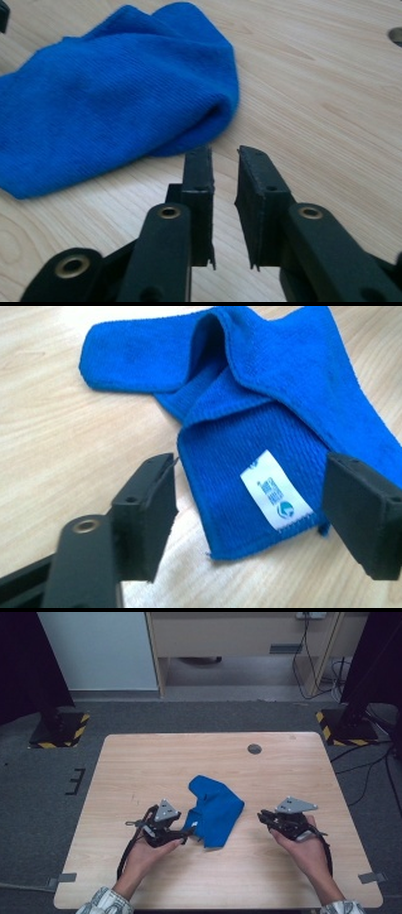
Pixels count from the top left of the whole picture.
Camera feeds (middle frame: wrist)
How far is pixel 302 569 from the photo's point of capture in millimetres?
130

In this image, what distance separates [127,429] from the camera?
0.596 ft

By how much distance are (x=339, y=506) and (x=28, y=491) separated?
0.519 feet

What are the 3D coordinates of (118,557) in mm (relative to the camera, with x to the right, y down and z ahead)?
(-19, 23, 65)

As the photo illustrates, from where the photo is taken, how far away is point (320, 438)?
12.4cm

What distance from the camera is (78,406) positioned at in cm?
19.4

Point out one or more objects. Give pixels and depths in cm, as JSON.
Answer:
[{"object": "small white tag", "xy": [276, 490], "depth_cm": 12.9}]

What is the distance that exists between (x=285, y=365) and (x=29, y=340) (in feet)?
0.708

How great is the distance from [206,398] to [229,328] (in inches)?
1.57

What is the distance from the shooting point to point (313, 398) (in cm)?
13.4

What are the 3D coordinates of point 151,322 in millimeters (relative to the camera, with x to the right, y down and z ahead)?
(-39, -108, 222)

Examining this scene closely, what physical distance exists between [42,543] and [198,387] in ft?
0.409

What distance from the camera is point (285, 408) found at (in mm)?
130

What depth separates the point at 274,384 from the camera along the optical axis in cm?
13.4

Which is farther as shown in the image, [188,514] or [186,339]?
[186,339]

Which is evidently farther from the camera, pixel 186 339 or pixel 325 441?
pixel 186 339

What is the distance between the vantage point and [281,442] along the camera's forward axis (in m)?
0.129

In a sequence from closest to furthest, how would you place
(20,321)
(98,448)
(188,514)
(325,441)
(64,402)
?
1. (325,441)
2. (188,514)
3. (98,448)
4. (64,402)
5. (20,321)
